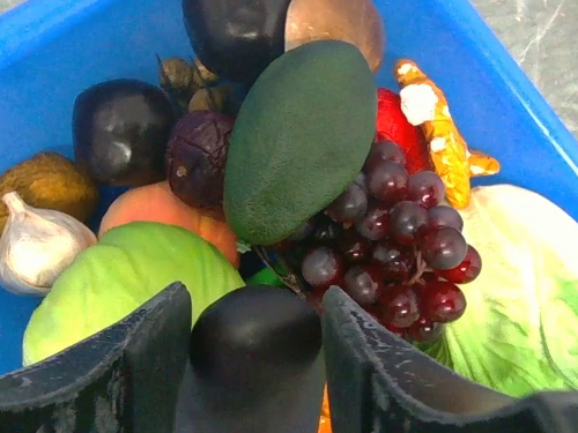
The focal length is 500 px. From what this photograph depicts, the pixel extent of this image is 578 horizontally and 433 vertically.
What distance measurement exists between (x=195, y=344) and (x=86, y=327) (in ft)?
0.19

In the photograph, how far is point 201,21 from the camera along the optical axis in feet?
0.81

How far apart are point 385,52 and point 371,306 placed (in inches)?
6.15

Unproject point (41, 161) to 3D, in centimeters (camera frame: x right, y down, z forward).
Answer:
(-13.7, -3.1, 27.3)

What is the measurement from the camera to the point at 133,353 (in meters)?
0.09

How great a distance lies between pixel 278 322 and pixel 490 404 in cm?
7.8

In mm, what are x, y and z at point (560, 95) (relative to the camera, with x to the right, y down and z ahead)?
(236, -106, 444)

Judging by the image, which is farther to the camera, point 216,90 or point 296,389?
point 216,90

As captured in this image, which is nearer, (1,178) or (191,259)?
(191,259)

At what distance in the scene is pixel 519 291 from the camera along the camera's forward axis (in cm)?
24.9

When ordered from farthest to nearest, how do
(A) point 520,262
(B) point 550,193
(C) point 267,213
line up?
(B) point 550,193, (A) point 520,262, (C) point 267,213

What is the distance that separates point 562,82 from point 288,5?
12.27 inches

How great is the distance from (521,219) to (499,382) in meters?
0.09

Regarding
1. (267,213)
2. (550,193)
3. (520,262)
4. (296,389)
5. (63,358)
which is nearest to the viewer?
(63,358)

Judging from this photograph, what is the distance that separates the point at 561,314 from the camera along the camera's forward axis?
9.31 inches

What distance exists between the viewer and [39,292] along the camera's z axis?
0.24 m

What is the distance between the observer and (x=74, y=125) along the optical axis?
0.26m

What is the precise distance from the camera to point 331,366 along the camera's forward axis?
12.7cm

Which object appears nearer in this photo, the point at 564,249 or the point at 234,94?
the point at 564,249

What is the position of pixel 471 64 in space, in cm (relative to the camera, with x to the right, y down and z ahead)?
(10.0, -8.4, 28.0)

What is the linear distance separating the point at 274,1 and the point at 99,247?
145mm

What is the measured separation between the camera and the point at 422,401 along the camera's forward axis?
0.222ft

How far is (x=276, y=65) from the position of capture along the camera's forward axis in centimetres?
21.6
